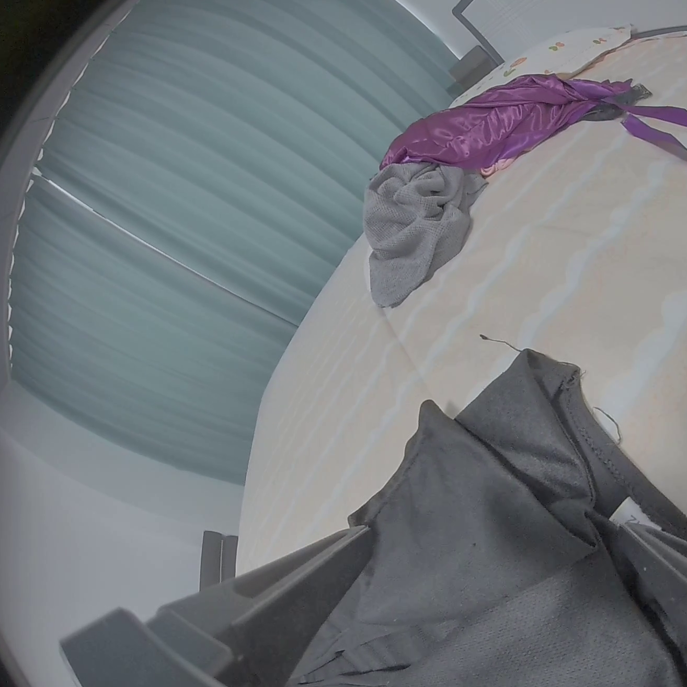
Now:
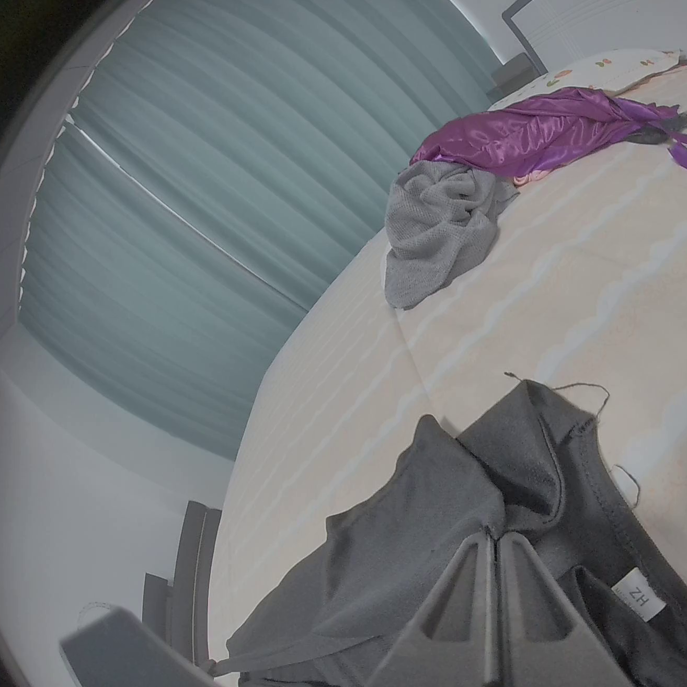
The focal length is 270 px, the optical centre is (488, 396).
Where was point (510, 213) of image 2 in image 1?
[481, 203]
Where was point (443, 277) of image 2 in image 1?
[424, 271]
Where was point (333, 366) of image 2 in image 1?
[330, 372]
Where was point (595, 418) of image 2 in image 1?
[579, 369]
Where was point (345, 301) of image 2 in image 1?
[334, 310]
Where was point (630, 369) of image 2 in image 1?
[601, 323]
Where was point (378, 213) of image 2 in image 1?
[355, 221]
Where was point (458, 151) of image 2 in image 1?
[424, 150]
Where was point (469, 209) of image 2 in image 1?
[441, 204]
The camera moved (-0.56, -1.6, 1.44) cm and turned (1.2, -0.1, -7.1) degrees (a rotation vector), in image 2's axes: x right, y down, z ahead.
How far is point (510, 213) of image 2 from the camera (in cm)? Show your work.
Match in image 1: (481, 203)
Lens distortion: too large to triangulate
Depth by eye ≈ 30.7 cm
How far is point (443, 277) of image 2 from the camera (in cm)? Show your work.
Match in image 1: (424, 271)
Lens distortion: too large to triangulate
Depth by eye ≈ 28.8 cm
